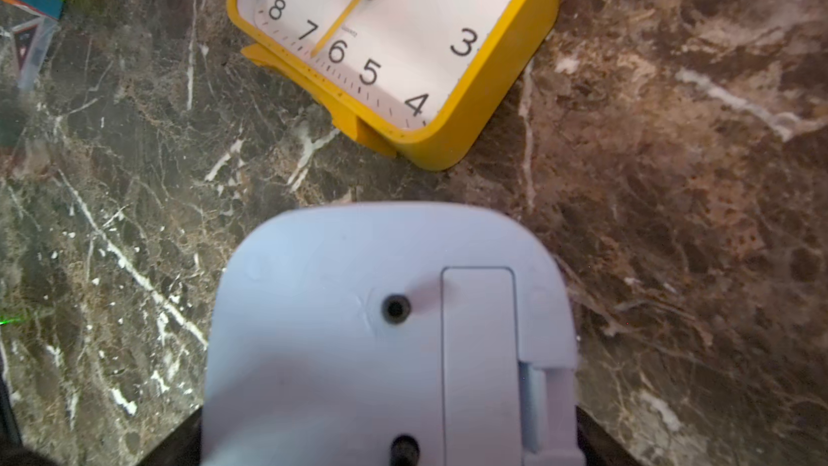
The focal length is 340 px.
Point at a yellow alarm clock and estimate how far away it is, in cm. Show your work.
Position in the image: (402, 22)
Opposite edges: (254, 44), (540, 44)
Size in the image = 540 - 254 = 286 px
Actual size ~ 13.6 cm
Depth = focal length * actual size / size in the image = 340 * 13.6 / 286 = 16.2 cm
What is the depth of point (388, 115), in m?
0.152
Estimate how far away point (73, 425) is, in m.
0.278
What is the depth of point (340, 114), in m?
0.149
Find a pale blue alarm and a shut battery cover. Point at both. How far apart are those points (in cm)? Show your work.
Pale blue alarm: at (349, 361), depth ~ 7.9 cm
Shut battery cover: at (477, 389), depth ~ 7.6 cm
Offset in the image plane ~ 3.0 cm
Depth offset = 7.9 - 7.6 = 0.3 cm
Distance = sqrt(offset in the image plane**2 + depth offset**2) = sqrt(3.0**2 + 0.3**2) = 3.0 cm
